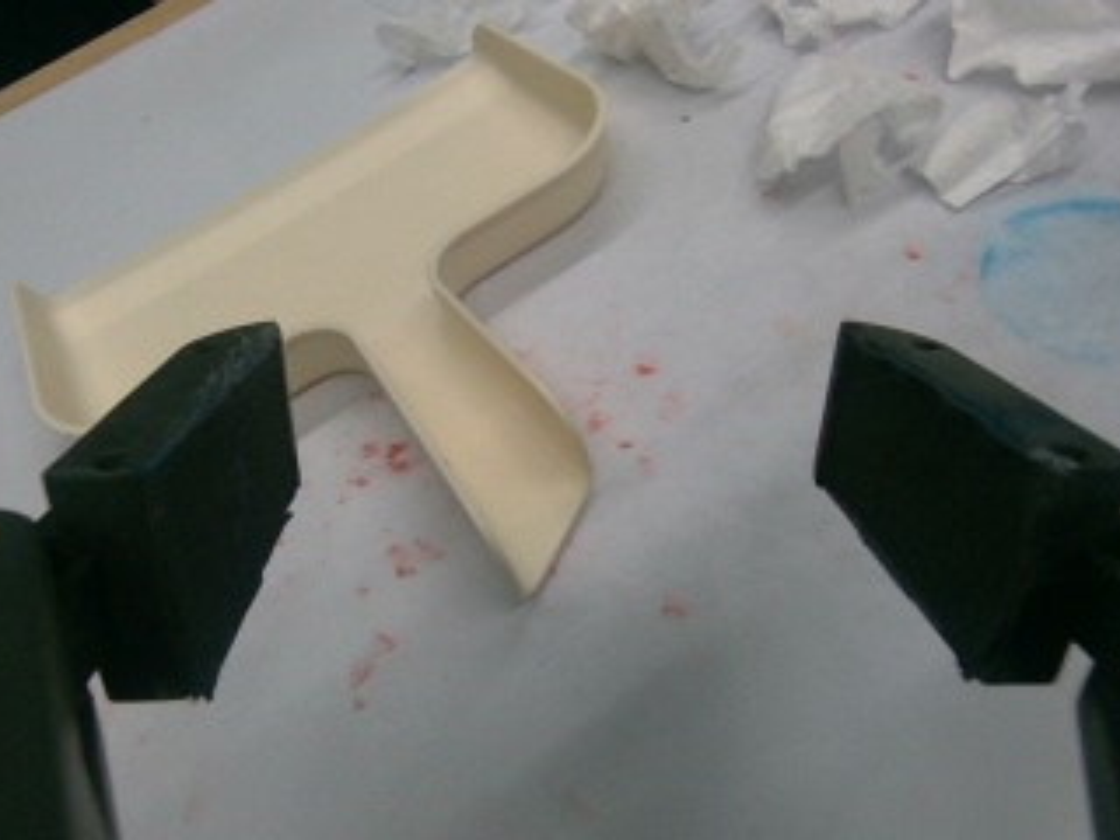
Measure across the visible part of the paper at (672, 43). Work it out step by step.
True size ≈ 4.7 cm
Opposite edges: (589, 43), (736, 43)
Apparent size = 736 - 589 = 147 px
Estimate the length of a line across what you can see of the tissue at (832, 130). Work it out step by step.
True size ≈ 3.8 cm
Opposite edges: (773, 115), (919, 152)
Apparent size = sqrt((919 - 773)^2 + (152 - 115)^2) = 151 px
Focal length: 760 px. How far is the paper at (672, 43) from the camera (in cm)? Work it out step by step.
Distance from the camera = focal length * true size / apparent size = 760 * 4.7 / 147 = 24.3 cm
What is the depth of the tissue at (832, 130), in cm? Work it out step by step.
Distance from the camera = focal length * true size / apparent size = 760 * 3.8 / 151 = 19.1 cm
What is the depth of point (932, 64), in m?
0.214
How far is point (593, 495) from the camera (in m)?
0.157
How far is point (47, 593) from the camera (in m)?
0.064
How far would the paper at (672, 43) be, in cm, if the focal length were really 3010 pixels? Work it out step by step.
Distance from the camera = focal length * true size / apparent size = 3010 * 4.7 / 147 = 96.2 cm
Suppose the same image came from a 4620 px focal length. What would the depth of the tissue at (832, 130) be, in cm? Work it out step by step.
Distance from the camera = focal length * true size / apparent size = 4620 * 3.8 / 151 = 116.3 cm
